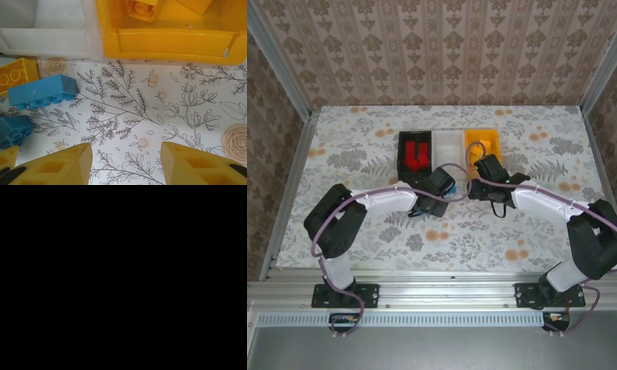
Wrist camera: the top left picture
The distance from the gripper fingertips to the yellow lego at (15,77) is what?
about 15.6 centimetres
